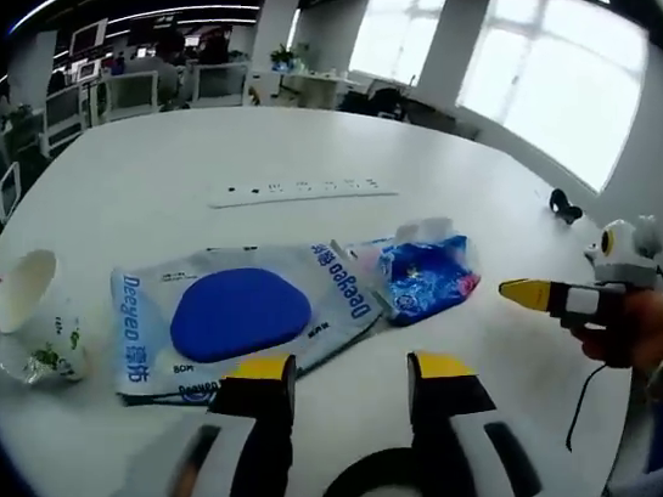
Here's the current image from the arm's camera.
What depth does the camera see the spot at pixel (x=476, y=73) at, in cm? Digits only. 194.1
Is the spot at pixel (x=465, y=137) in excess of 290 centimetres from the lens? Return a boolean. False
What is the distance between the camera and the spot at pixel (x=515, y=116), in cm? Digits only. 174.7
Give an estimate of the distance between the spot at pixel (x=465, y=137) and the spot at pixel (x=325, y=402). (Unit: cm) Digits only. 265.5
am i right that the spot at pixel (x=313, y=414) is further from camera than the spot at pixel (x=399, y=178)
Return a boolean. False
